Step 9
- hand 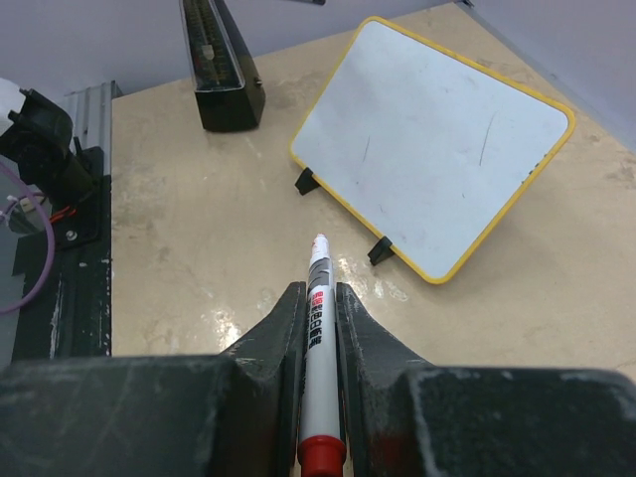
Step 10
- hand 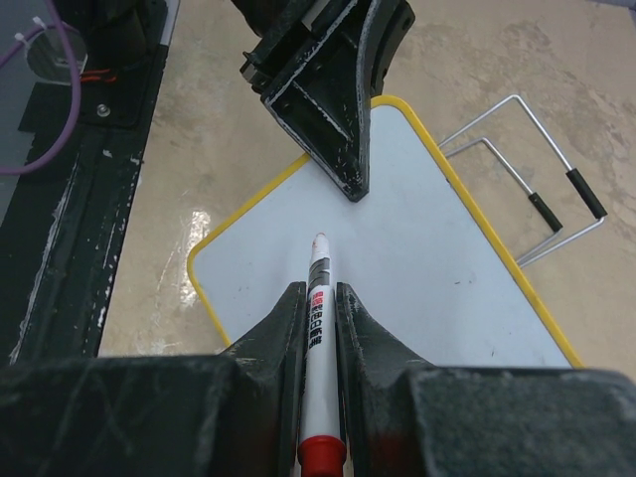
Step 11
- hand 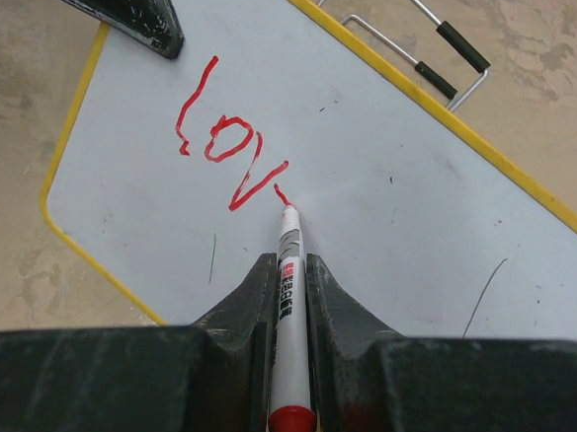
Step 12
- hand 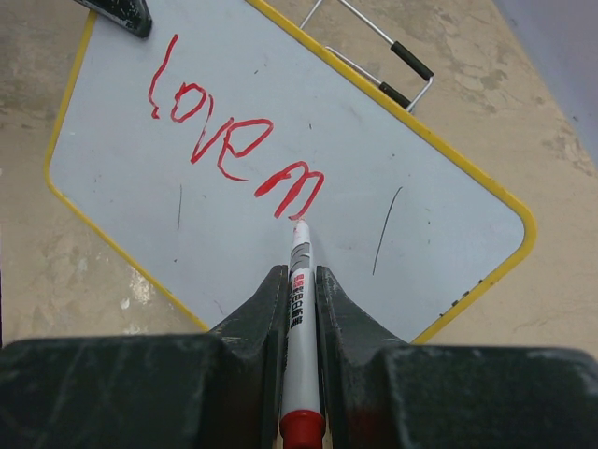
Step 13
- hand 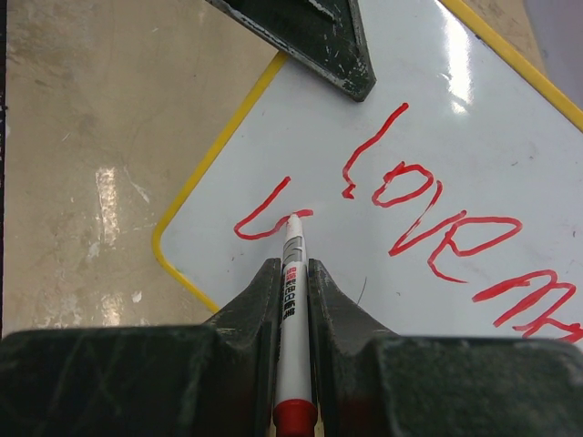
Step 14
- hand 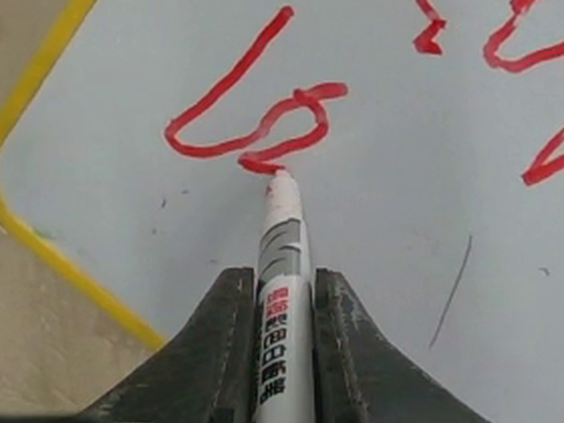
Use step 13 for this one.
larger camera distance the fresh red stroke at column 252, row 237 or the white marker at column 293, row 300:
The fresh red stroke.
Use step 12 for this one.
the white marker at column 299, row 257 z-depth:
14.8 cm.
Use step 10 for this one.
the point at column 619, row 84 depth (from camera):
56.9 cm.
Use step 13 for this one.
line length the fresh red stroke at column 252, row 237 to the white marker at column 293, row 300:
8.8 cm.
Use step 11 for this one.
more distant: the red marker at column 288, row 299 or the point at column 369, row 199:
The point at column 369, row 199.
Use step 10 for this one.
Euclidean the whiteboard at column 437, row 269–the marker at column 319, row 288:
11.2 cm.
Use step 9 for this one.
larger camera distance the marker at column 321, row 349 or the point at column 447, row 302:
The point at column 447, row 302.
